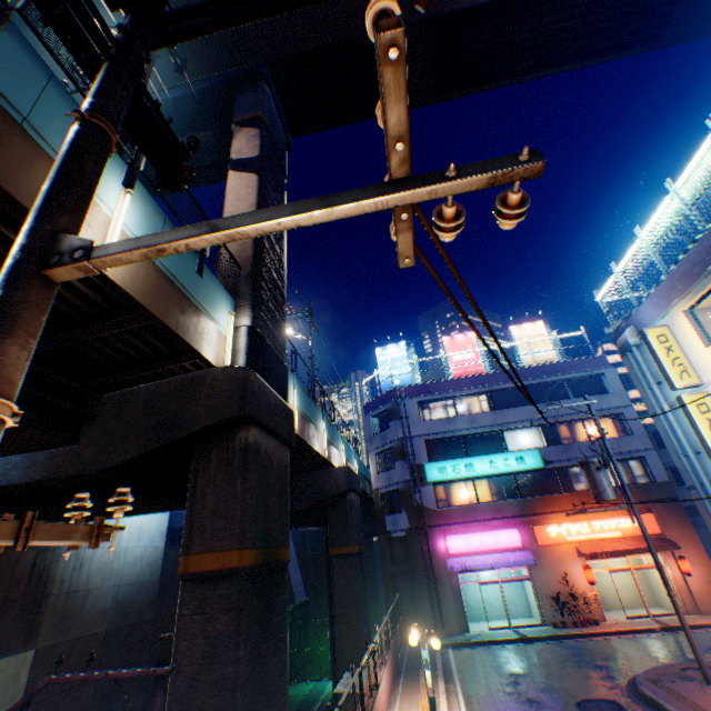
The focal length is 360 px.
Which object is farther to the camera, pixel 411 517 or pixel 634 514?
pixel 411 517

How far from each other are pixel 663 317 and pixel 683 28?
15625 millimetres

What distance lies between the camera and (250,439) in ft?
29.0

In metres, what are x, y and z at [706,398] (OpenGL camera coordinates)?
(12.19, -1.49, -12.37)

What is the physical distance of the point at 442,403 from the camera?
27.5 metres

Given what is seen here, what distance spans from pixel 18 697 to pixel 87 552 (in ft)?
13.7

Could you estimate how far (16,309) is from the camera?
1.48m

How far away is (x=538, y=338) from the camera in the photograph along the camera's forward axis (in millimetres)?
29906

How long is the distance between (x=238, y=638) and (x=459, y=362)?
26.1 metres

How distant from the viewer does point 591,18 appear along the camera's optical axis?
667 inches

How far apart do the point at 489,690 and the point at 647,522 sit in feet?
50.1

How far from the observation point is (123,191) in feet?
22.0

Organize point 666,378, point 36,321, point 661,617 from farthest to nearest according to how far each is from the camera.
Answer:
point 661,617 > point 666,378 > point 36,321

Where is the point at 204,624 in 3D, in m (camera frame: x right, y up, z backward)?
(-3.00, -5.38, -7.09)

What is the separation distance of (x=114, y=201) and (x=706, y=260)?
1676cm

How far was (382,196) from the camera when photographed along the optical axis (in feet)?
4.76

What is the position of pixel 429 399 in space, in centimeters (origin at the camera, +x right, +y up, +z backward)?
(568, -338, -2734)

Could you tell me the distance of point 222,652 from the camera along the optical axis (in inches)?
269

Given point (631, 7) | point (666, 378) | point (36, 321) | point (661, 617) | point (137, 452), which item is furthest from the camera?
point (661, 617)

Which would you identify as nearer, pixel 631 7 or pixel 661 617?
pixel 631 7

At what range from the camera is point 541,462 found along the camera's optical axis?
78.0 ft

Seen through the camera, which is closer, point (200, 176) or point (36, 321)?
point (36, 321)

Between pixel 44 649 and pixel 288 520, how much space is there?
1034 cm
